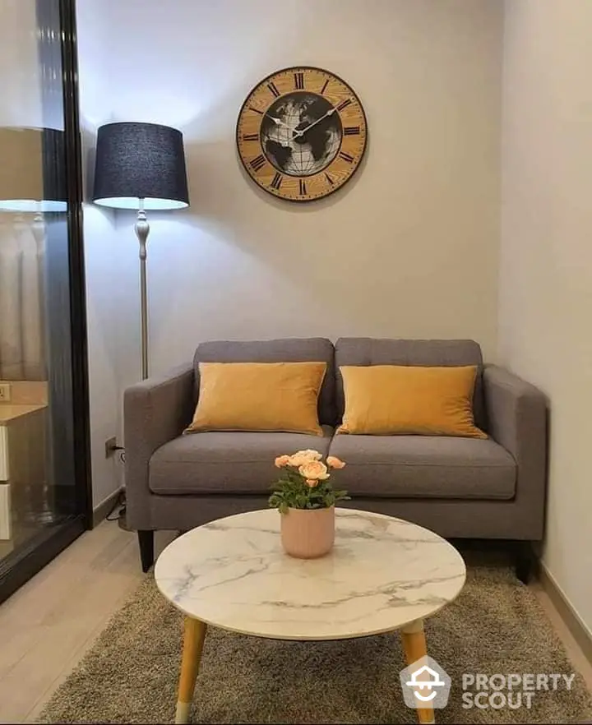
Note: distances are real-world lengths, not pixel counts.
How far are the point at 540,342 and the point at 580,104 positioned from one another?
0.84 meters

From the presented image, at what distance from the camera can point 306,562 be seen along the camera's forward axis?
175 cm

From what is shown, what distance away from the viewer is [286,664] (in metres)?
1.94

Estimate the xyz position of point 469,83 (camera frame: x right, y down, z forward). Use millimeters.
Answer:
(821, -1318, 3232)

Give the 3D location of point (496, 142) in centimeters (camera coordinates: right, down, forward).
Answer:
(95, -104, 324)

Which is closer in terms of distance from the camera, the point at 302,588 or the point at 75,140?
the point at 302,588

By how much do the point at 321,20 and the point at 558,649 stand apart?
2.86 metres

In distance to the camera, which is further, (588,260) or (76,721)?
(588,260)

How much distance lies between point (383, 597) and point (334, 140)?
2.36 metres

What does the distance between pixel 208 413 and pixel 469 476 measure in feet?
3.51

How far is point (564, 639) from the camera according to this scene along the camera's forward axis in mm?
2076

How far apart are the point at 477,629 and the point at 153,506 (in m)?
1.21

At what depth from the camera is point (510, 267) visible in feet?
10.1

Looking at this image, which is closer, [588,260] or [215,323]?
[588,260]

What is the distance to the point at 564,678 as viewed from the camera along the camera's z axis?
1.86m

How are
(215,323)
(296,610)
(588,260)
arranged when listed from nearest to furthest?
1. (296,610)
2. (588,260)
3. (215,323)

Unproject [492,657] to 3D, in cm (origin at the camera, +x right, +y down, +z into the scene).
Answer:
(56, 84, 196)

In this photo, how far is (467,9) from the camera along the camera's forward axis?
3197 millimetres

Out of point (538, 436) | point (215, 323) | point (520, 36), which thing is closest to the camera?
point (538, 436)

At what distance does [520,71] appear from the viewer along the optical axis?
2.89 meters

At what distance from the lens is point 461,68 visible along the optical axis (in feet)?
10.6

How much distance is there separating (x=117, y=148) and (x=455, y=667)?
2.39 meters

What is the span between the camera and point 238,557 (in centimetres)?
178
